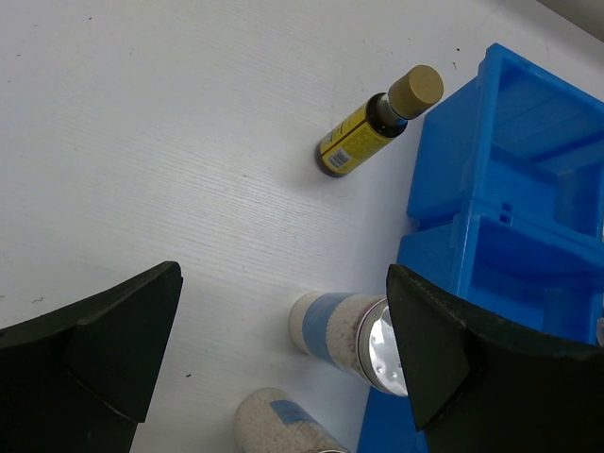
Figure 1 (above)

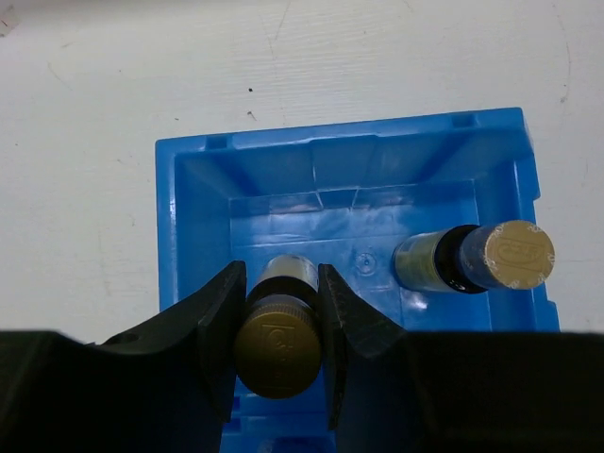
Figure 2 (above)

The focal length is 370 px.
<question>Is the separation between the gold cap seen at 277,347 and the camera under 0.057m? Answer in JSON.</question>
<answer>{"value": false}</answer>
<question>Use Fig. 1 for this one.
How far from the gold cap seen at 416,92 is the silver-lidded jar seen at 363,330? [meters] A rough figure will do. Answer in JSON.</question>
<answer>{"value_m": 0.16}</answer>
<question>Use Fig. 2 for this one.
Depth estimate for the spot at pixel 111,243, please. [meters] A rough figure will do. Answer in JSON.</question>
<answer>{"value_m": 0.32}</answer>
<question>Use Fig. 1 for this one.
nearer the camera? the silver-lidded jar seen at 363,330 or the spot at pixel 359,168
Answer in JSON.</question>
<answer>{"value": "silver-lidded jar seen at 363,330"}</answer>
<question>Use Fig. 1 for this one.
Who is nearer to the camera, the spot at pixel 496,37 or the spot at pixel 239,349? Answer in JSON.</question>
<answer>{"value": "spot at pixel 239,349"}</answer>
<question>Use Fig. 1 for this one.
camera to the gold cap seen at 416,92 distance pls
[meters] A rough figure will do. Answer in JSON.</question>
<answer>{"value_m": 0.24}</answer>
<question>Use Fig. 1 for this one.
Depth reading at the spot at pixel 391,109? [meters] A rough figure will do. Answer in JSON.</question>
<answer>{"value_m": 0.27}</answer>
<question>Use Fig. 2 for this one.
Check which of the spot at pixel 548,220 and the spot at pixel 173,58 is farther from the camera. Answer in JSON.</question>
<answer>{"value": "spot at pixel 173,58"}</answer>
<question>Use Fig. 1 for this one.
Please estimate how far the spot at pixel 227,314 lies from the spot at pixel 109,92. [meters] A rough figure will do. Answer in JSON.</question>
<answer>{"value_m": 0.22}</answer>
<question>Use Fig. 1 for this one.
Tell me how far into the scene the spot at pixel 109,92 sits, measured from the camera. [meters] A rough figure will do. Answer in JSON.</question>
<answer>{"value_m": 0.33}</answer>
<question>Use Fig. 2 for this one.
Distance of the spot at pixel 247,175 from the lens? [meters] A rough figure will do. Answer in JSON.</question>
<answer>{"value_m": 0.26}</answer>
